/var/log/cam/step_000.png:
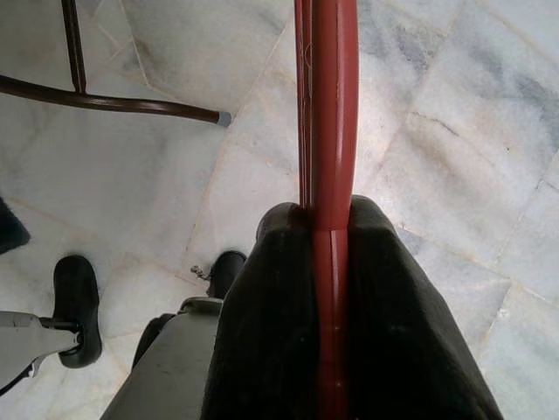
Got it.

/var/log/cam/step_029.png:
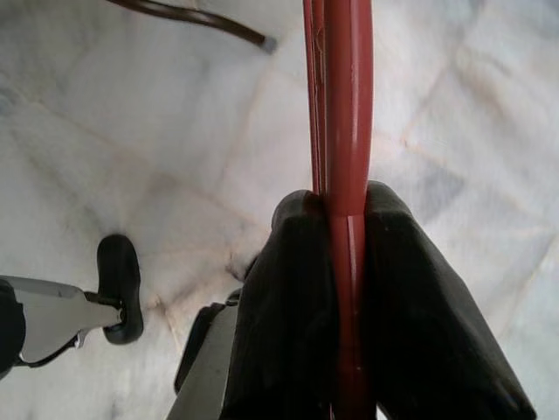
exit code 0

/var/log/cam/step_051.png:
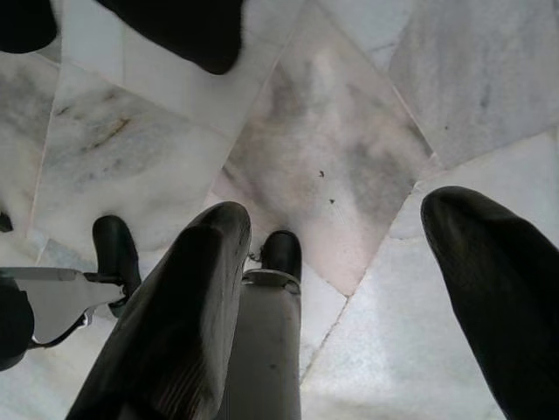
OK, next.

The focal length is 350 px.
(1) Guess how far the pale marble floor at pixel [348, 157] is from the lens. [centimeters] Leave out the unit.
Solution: 60.3
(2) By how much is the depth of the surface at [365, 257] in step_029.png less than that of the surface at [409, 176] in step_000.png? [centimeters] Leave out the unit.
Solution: 55.3
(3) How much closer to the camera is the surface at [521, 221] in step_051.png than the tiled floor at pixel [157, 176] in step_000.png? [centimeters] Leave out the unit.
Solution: 54.1
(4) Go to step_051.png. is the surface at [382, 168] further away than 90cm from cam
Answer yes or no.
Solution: No.
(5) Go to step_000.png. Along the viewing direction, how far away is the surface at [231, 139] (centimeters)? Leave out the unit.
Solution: 61.5
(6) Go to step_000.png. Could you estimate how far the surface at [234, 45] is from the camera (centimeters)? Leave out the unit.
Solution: 61.8
